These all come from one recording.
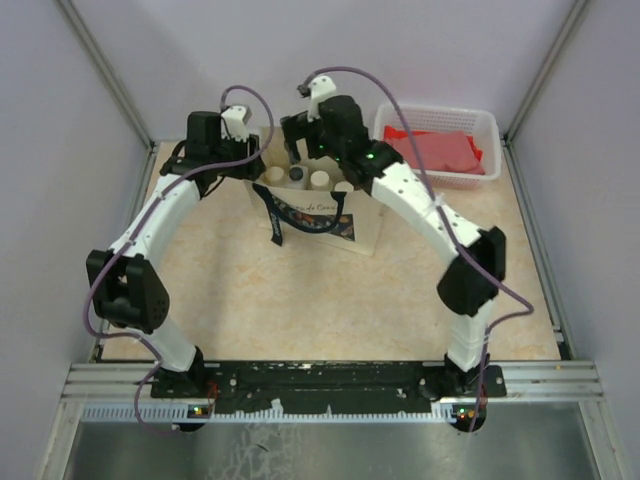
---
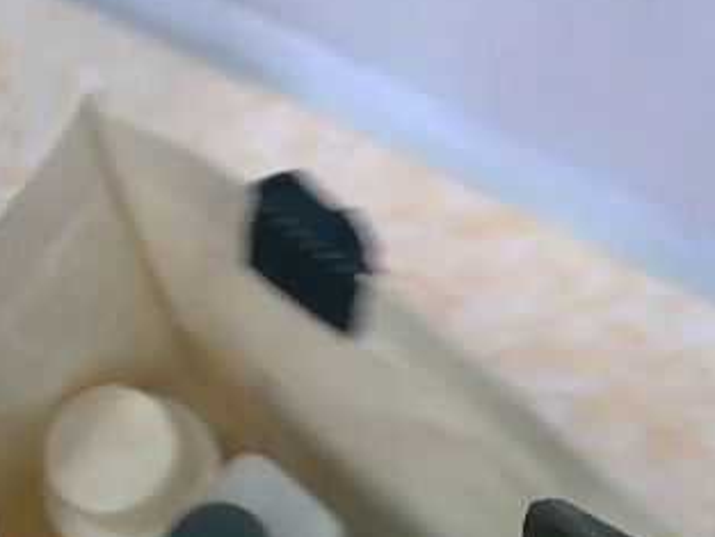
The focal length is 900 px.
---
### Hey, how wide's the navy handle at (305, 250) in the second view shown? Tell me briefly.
I'd say 3.6 cm.

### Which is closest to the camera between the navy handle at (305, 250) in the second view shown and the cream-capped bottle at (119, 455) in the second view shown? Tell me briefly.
The navy handle, I think.

